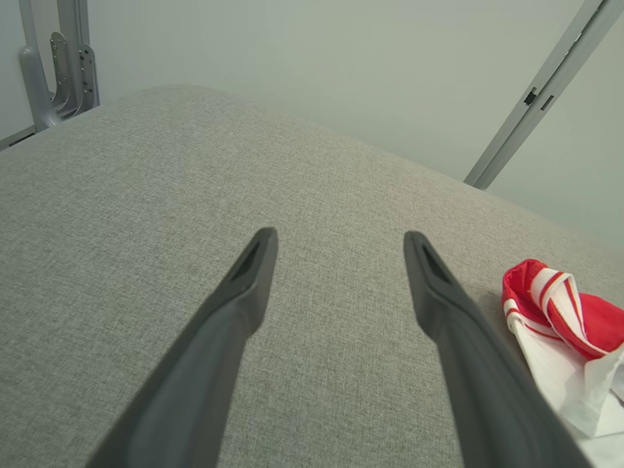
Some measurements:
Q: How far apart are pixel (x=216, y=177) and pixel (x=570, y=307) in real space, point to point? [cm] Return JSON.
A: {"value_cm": 31.5}
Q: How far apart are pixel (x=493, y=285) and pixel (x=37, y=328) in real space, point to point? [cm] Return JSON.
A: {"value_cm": 33.3}
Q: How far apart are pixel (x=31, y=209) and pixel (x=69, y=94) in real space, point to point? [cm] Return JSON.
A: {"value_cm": 67.9}
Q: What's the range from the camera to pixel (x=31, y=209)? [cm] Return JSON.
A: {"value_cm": 21.5}
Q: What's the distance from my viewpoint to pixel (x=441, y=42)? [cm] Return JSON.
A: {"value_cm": 59.9}
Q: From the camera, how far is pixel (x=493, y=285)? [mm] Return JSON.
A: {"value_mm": 287}
